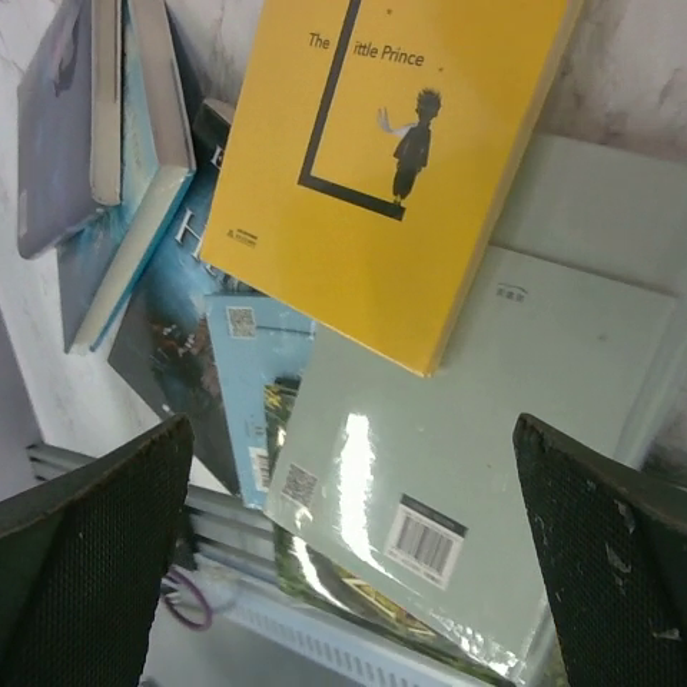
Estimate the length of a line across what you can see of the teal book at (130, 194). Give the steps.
Actual size: about 22.4 cm
Opposite edges: (88, 349), (171, 44)
Size in the image = sqrt((171 - 88)^2 + (349 - 44)^2) = 316 px
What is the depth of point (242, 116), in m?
0.277
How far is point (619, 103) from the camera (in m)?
0.217
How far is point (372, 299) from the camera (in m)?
0.241
